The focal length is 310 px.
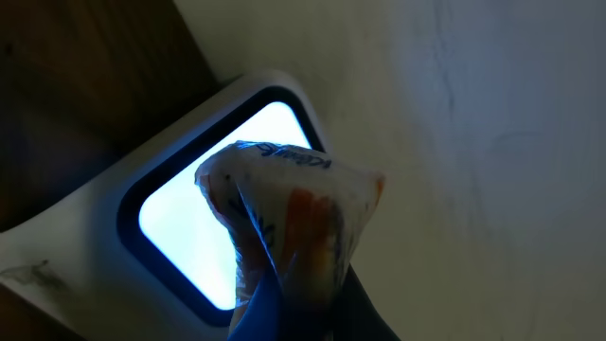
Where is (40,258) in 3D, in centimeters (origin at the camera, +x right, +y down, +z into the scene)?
(-7.7, 2.6, 9.0)

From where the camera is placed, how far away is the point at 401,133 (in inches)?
7.19

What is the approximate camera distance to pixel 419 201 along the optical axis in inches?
8.13

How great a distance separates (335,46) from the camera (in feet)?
0.555

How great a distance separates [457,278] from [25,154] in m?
0.272

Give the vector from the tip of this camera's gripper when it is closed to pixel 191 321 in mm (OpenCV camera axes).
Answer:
(-40, 21, 18)

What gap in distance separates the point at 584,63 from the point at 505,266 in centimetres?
13.7

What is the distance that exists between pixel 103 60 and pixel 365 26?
0.437 ft

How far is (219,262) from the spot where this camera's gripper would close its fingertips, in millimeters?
39

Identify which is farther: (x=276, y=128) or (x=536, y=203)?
(x=536, y=203)

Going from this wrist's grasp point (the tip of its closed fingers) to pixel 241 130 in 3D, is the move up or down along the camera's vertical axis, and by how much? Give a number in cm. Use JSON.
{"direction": "up", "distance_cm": 4.9}

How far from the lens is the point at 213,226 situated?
116 millimetres

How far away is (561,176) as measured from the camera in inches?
6.14

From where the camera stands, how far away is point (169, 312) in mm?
109

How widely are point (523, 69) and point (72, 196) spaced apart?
18.0 cm

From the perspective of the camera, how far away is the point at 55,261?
91 mm

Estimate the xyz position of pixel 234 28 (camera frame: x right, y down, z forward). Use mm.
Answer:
(-41, -87, 189)

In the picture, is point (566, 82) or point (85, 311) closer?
point (85, 311)

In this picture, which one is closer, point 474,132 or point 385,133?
point 474,132

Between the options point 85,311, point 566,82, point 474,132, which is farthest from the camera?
point 474,132

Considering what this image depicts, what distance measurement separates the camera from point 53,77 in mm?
135

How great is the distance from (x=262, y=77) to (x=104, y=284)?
0.089 metres

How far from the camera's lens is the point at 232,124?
0.110 metres

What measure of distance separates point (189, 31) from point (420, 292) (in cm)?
27.0

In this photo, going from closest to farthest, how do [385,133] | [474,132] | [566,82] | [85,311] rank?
[85,311] < [566,82] < [474,132] < [385,133]

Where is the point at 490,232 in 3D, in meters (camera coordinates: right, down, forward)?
(0.122, 0.041, 0.196)

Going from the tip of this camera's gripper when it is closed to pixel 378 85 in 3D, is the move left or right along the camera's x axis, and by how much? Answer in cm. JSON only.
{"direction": "right", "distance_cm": 4.4}
